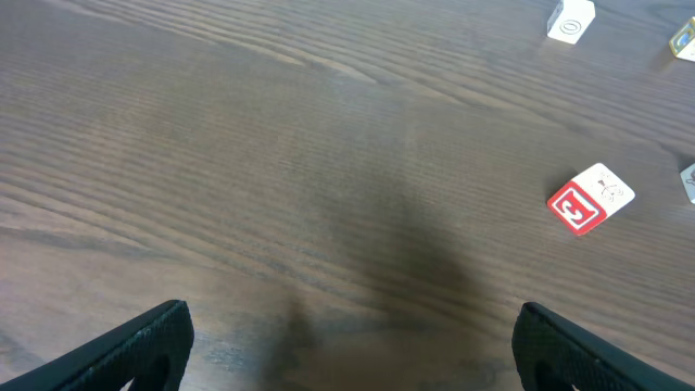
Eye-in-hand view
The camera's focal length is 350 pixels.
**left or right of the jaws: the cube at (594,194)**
Right, that's it.

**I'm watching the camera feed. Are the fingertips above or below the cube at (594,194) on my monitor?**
The fingertips appear below the cube at (594,194) in the image.

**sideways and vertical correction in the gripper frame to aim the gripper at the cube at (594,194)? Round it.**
It's 15 cm to the right and 2 cm down.

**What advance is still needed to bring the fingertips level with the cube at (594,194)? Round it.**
Estimated 12 cm.

